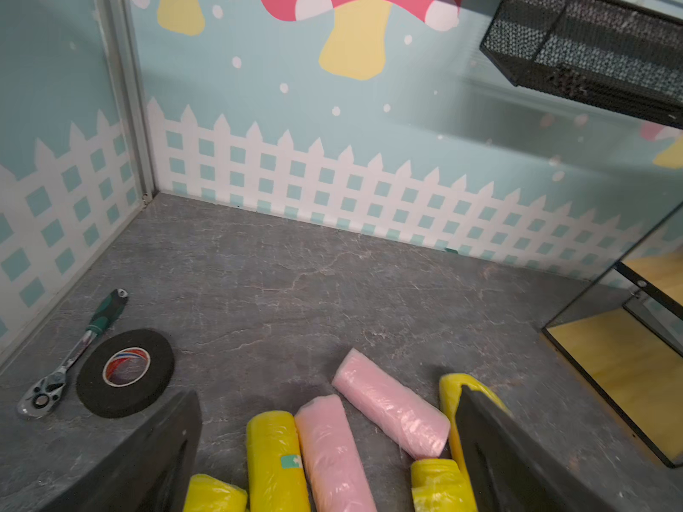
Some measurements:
1. If a plate must go to the left of both the black tape roll at (116,399) and the pink roll at (410,420) in the image, which one must it go beside, the black tape roll at (116,399) or the pink roll at (410,420)?
the black tape roll
2. When passing the black tape roll at (116,399) over to the pink roll at (410,420), does the object travel rightward in the photo?
yes
